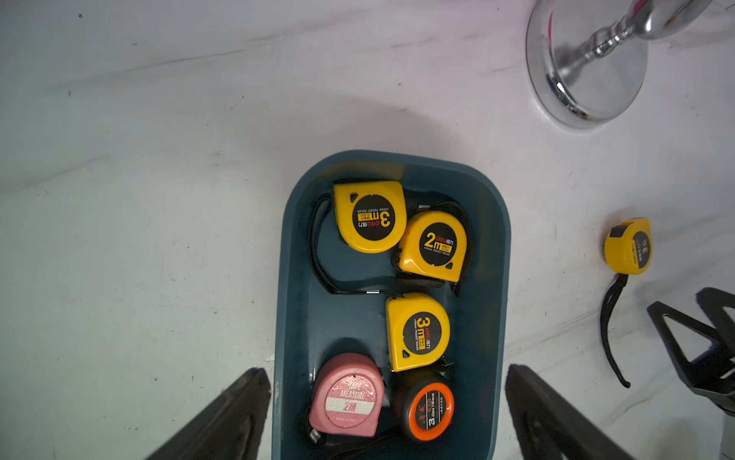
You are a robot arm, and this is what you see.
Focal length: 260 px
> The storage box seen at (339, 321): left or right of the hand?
left
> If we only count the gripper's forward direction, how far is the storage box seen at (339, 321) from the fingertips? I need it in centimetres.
10.7
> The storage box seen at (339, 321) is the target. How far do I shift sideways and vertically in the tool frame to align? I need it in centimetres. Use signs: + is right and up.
-3.3, -8.1
